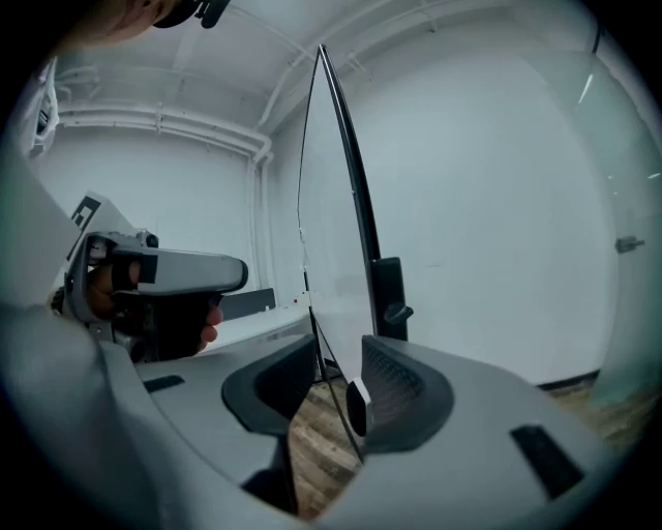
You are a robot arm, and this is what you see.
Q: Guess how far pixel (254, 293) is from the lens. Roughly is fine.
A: ~157 centimeters
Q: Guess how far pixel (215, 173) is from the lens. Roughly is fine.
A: ~145 centimeters
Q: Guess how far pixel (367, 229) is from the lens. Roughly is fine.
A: ~16 centimeters
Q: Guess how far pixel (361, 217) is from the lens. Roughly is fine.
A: ~16 centimeters
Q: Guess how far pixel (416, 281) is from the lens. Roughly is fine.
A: ~102 centimeters
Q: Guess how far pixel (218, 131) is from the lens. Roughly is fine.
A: ~125 centimeters
